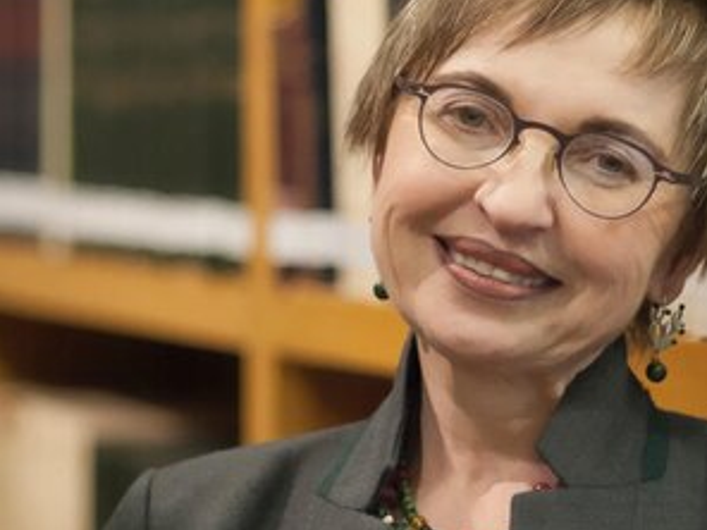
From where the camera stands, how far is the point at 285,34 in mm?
2661

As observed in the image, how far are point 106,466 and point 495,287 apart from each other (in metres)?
1.50

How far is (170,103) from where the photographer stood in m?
2.96

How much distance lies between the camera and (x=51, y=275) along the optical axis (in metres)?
3.25

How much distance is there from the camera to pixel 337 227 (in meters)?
2.59

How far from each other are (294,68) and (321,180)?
0.42ft

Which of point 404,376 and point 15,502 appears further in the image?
point 15,502

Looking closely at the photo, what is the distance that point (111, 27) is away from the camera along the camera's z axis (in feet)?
10.0

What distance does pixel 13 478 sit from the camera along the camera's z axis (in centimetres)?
338

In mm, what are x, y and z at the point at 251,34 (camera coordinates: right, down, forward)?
(-109, -248, 2743)

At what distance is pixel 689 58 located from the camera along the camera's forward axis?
5.63 feet

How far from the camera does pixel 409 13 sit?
177 centimetres

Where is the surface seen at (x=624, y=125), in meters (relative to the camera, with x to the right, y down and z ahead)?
(0.18, -0.09, 1.69)

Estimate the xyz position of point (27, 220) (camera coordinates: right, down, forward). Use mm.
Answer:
(-423, -58, 3337)

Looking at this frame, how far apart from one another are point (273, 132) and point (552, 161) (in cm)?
103

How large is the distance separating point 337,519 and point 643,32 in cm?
40

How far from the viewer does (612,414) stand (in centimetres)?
175

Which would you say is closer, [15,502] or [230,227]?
[230,227]

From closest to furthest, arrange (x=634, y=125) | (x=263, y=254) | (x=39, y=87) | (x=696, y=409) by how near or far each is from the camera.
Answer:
(x=634, y=125) → (x=696, y=409) → (x=263, y=254) → (x=39, y=87)

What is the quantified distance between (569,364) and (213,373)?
2053mm

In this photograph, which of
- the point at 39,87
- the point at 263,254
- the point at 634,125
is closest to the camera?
the point at 634,125

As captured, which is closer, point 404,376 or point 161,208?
point 404,376

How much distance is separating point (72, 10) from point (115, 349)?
0.75 metres
